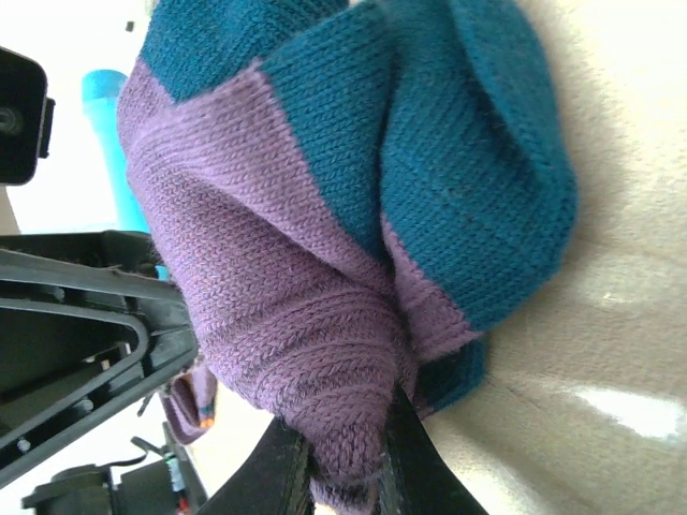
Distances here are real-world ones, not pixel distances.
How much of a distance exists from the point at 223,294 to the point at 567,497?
7.0 centimetres

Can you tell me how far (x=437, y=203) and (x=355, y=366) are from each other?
3.0cm

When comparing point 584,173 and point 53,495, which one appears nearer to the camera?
point 584,173

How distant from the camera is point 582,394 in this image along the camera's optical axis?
2.65 inches

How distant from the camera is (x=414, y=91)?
0.06 metres

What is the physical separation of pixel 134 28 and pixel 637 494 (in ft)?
1.36

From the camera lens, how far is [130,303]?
111 mm

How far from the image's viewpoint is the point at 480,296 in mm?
69

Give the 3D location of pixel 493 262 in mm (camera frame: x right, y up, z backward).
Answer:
(24, -1, -66)

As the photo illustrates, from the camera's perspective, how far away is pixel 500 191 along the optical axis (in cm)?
6.4

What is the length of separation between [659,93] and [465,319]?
41 mm

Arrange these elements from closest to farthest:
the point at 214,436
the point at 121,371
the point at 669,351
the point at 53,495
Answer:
the point at 669,351 < the point at 121,371 < the point at 214,436 < the point at 53,495

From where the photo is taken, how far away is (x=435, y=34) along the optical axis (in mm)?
64

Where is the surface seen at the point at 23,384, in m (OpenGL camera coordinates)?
(-0.087, -0.035, -0.114)

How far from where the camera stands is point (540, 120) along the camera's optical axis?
6.2 centimetres

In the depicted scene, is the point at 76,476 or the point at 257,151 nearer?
the point at 257,151

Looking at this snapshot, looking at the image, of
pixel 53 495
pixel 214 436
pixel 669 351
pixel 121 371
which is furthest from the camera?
pixel 53 495

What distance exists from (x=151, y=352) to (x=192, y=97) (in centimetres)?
7.2

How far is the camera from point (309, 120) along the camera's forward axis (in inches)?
2.57

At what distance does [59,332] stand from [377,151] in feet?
0.37

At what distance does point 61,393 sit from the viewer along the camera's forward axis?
121 mm

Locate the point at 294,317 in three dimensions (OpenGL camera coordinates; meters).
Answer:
(-0.008, -0.011, -0.073)
